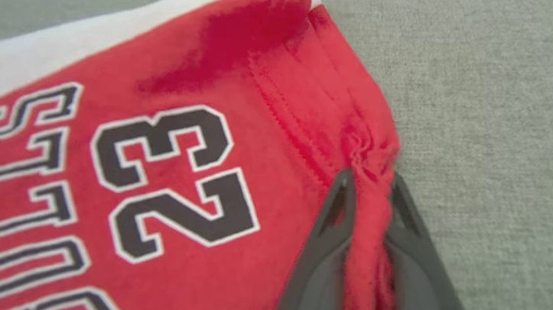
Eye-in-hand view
which one is more distant pixel (408,111) or pixel (429,208)
Tell me briefly.
=> pixel (408,111)
Does pixel (426,108) lie farther from the camera than pixel (333,242)? Write 1 for yes and 0 for no.
=> 1
distance camera pixel (369,99)
(in m) No need to be exact. Tell me briefly.
=> Roughly 0.11 m.
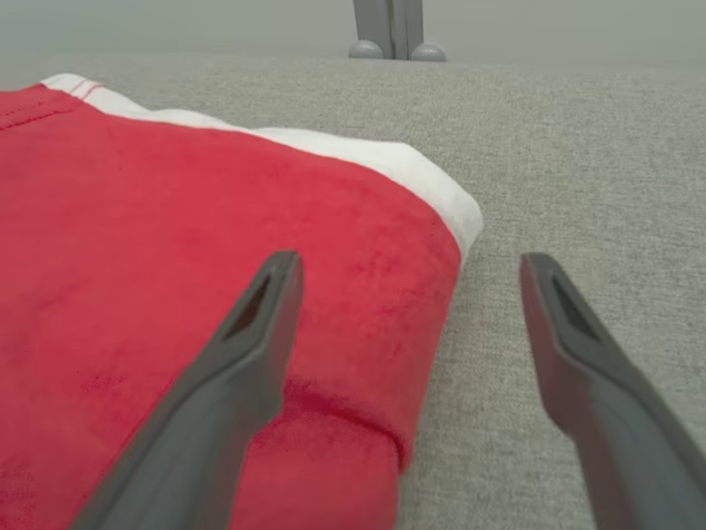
which one is more distant pixel (532,221) or pixel (589,136)
Tell me briefly.
=> pixel (589,136)
Does pixel (488,487) lie farther from the camera than pixel (537,205)? Write 1 for yes and 0 for no.
=> 0
distance camera pixel (692,245)
(in m) No need to be exact. Tell me briefly.
=> Roughly 0.18 m.
